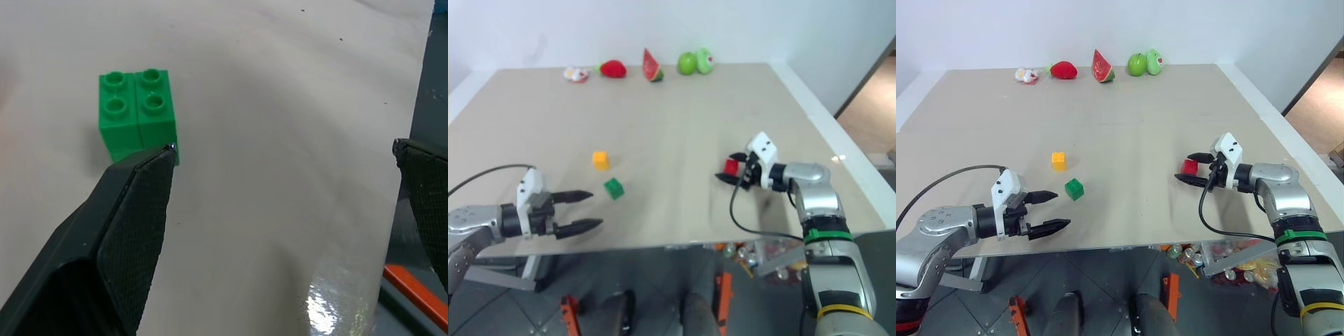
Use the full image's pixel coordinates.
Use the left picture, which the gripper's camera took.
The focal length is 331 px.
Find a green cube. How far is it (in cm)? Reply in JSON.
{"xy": [137, 113], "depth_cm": 13.8}
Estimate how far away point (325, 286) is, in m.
0.142
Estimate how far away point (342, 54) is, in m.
0.243
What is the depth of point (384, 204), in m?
0.171
